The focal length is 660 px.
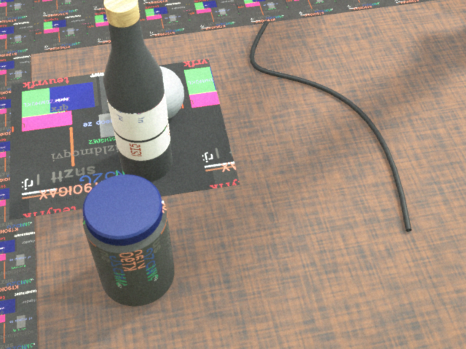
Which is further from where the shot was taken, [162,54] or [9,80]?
[9,80]

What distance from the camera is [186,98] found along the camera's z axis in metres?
0.843

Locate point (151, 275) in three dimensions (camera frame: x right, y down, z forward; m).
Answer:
(-0.077, 0.096, 0.624)

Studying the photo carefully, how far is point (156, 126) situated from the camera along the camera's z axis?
69.7 cm

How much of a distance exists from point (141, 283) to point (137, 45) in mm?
224

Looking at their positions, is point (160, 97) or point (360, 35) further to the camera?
point (360, 35)

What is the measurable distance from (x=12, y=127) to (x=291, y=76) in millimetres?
356

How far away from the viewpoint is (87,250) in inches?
27.80

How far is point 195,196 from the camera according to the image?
74.9 cm

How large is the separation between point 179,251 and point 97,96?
0.256 meters

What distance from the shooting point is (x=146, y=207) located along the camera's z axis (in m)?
0.584

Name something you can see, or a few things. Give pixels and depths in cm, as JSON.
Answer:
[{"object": "jar", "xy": [129, 239], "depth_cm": 56.9}]

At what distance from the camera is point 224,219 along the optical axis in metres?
0.730

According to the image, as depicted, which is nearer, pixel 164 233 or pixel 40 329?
pixel 164 233

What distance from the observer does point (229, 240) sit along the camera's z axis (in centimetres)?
71.4

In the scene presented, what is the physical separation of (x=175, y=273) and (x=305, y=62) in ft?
1.167

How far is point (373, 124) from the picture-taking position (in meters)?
0.808

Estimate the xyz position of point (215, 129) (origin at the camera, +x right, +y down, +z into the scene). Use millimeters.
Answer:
(-21, -55, 811)
